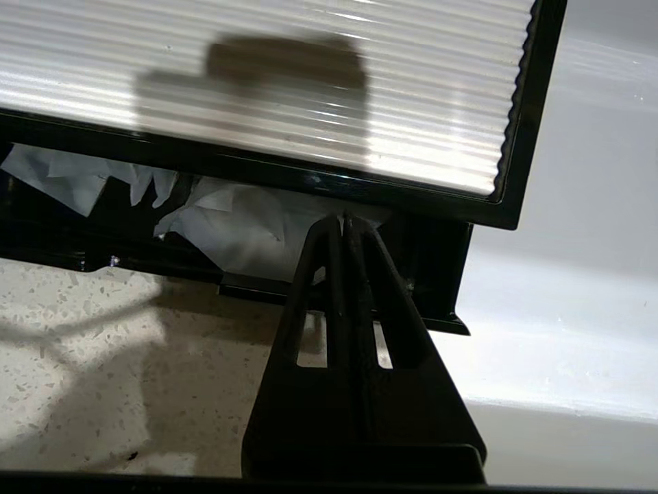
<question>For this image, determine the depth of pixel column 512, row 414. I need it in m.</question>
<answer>About 0.331 metres.</answer>
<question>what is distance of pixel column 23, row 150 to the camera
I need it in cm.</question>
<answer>About 17.2 centimetres.</answer>
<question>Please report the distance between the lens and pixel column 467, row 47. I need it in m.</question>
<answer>0.139 metres.</answer>
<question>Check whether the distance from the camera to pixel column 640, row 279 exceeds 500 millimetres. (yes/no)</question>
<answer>No.</answer>
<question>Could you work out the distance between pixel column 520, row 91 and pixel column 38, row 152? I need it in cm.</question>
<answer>Approximately 17.9 centimetres.</answer>
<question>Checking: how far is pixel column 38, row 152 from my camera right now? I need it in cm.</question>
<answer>It's about 17.2 centimetres away.</answer>
